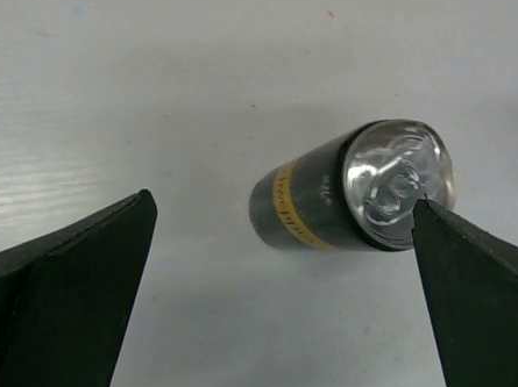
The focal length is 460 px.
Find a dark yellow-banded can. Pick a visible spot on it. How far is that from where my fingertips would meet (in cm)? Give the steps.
Where the fingertips would meet: pixel (281, 207), depth ~ 14.9 cm
Dark yellow-banded can: pixel (343, 196), depth ~ 17.9 cm
Ahead = object depth - fingertip depth = 17.9 - 14.9 = 3.0 cm
Right of the fingertips ~ 2.3 cm
Down from the fingertips ~ 0.0 cm
Total distance = sqrt(ahead**2 + right**2 + down**2) = sqrt(3.0**2 + 2.3**2 + 0.0**2) = 3.8 cm
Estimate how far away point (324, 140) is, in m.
0.341
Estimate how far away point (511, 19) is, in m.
0.442
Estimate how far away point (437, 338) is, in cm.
12.4
